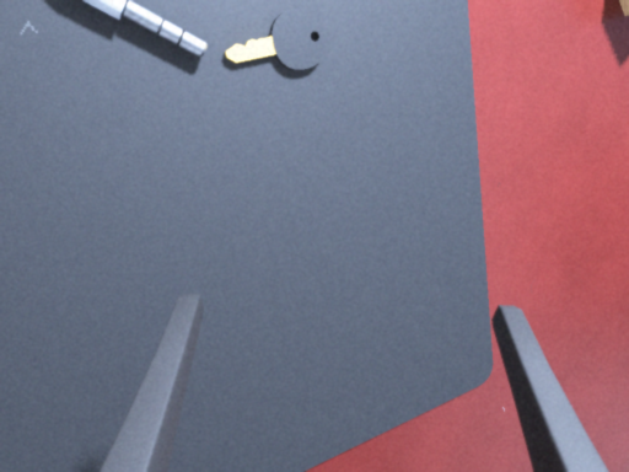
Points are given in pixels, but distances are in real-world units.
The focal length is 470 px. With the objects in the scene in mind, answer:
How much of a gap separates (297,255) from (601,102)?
0.206 m

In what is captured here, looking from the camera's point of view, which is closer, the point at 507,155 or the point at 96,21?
the point at 96,21

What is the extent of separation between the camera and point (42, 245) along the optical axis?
172 millimetres

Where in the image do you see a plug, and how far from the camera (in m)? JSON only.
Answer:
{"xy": [152, 23], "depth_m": 0.164}

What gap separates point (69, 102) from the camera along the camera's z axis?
0.166m

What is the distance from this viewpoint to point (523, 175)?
0.861 feet

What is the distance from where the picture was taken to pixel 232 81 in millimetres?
187

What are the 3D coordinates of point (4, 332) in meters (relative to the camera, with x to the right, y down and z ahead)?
(-0.115, 0.036, 0.173)

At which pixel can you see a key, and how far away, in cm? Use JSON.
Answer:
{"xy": [286, 42], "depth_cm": 18.9}

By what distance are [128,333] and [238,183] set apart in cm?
7.6

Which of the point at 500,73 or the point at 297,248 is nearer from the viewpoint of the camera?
the point at 297,248

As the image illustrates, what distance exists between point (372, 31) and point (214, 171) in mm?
94

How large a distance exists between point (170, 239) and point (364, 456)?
0.163m

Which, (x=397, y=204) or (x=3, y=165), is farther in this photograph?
(x=397, y=204)

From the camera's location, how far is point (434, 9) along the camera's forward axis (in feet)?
0.709

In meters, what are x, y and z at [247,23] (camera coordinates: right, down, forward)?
(-0.026, -0.084, 0.185)

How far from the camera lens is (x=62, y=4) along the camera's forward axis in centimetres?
15.9

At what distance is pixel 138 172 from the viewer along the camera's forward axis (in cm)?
18.0

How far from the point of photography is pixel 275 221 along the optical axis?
207 millimetres
